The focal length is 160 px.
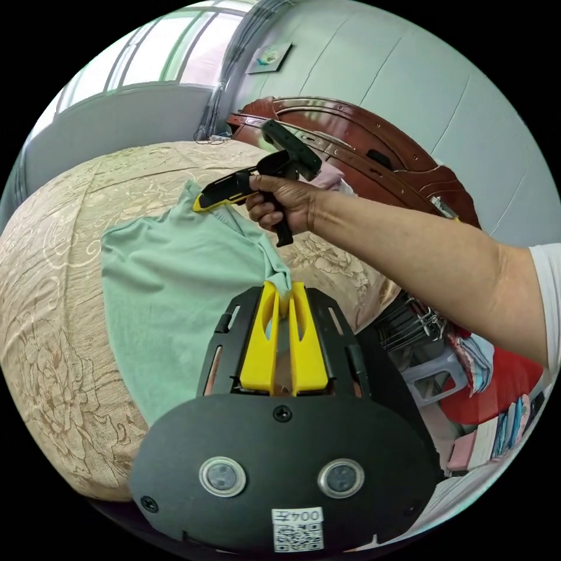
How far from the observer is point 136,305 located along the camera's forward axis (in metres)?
0.218

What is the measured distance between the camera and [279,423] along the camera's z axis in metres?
0.043

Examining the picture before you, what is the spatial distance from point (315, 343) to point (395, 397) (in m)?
0.297

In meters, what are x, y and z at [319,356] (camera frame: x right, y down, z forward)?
(0.018, 0.033, 0.072)

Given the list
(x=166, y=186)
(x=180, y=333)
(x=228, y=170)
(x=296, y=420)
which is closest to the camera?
(x=296, y=420)

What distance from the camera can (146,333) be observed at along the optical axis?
19.9 cm

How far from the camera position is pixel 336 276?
45.4 centimetres

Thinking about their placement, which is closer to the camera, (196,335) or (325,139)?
(196,335)

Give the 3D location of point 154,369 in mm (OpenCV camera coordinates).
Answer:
(-182, 119, 176)

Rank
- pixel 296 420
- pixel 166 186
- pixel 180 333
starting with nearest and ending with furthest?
pixel 296 420, pixel 180 333, pixel 166 186

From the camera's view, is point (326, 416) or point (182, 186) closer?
point (326, 416)

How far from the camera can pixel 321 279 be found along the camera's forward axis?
42.3cm

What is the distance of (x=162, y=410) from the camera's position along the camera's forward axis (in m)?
0.145

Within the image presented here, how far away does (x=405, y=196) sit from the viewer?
2.253 feet

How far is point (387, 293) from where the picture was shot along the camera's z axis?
60.0 cm

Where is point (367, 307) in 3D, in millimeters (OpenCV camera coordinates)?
(271, 67, 477)

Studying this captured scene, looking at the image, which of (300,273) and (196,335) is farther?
(300,273)

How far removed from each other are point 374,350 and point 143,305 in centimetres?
45.6

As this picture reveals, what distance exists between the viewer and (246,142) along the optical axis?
1.195 metres

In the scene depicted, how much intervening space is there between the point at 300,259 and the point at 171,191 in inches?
21.17

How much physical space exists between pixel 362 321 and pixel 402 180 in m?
0.873

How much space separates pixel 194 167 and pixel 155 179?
23.7 cm

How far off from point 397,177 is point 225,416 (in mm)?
1146
